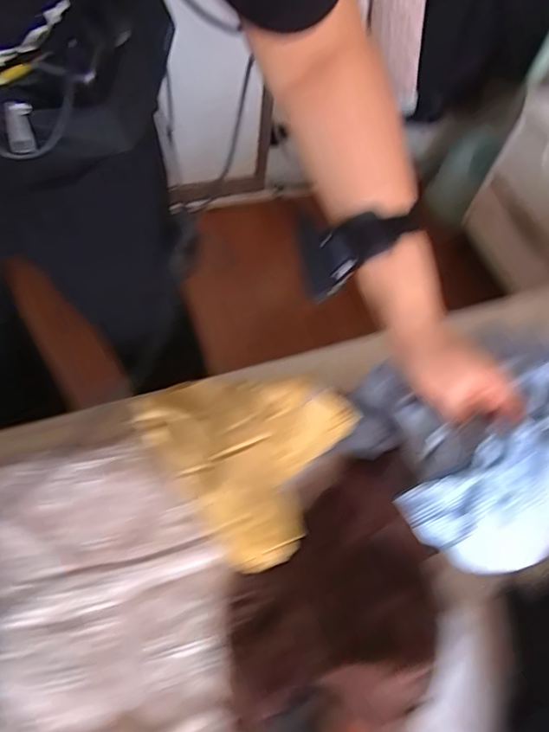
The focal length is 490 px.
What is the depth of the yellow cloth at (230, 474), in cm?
53.3
